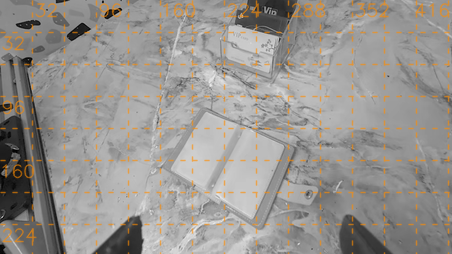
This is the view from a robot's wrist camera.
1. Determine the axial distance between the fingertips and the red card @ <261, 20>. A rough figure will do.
The fingertips would draw level with the red card @ <261, 20> after a forward move of 334 mm.
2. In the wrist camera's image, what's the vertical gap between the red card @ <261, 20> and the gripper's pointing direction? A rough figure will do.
To line the gripper up with the red card @ <261, 20> in its own frame, it must move 22 mm up.
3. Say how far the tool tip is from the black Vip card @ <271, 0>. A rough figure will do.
The black Vip card @ <271, 0> lies roughly 363 mm from the fingertips.
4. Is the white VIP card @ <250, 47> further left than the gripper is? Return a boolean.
false
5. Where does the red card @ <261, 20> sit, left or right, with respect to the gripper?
The red card @ <261, 20> is positioned to the gripper's right.
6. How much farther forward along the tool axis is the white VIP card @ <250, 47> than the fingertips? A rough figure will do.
The axial distance from the jaws to the white VIP card @ <250, 47> is 317 mm.
